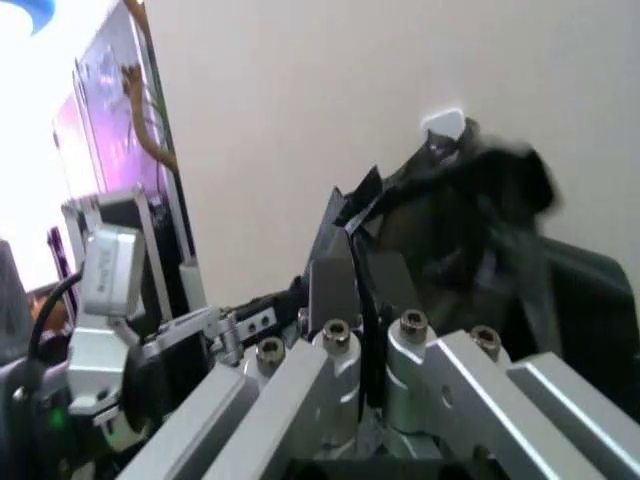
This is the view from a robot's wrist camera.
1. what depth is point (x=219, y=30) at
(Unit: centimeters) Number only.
57.1
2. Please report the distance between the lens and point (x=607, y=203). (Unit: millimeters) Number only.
290
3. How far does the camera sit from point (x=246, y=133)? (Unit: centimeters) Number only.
58.1
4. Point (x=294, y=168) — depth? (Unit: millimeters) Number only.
526
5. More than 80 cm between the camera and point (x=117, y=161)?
Yes
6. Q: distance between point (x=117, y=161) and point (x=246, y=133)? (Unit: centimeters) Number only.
134.6
